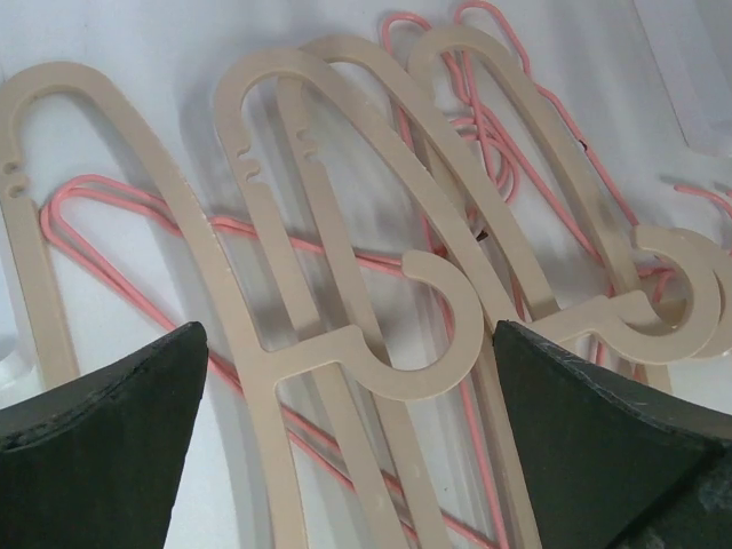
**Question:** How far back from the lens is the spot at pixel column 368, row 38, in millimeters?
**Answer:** 342 mm or so.

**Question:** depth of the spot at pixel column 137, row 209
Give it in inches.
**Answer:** Its depth is about 11.3 in.

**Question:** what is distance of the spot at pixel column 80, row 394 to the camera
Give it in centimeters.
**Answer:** That's 9.1 cm.

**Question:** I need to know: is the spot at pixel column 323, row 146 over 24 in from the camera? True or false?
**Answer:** False.

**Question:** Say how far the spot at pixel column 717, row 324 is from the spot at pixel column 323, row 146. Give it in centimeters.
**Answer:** Close to 25.9 cm.

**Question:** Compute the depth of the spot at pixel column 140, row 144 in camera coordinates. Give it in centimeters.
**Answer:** Somewhere near 28.5 cm.

